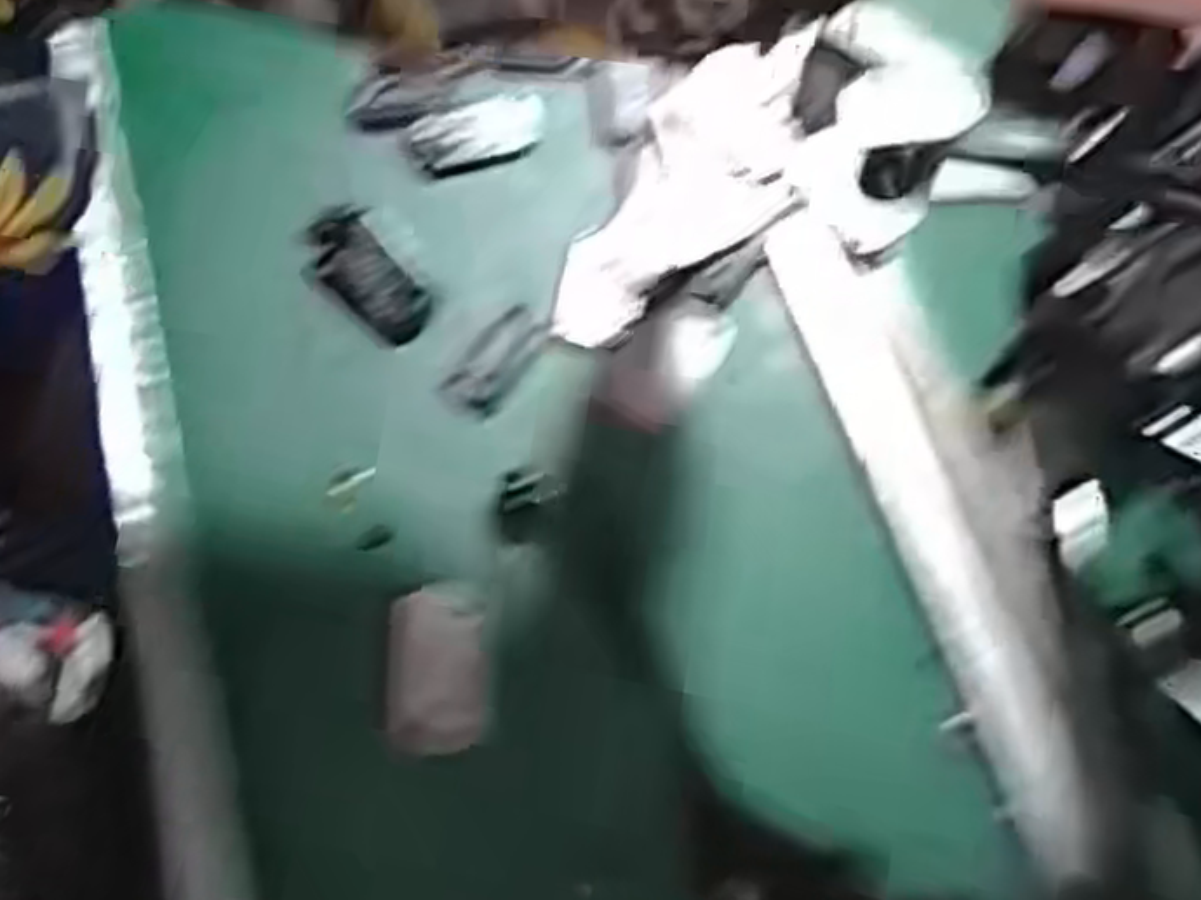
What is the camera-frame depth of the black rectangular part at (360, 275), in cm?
48.2
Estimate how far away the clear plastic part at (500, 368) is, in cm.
47.1
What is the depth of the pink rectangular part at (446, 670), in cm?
41.4
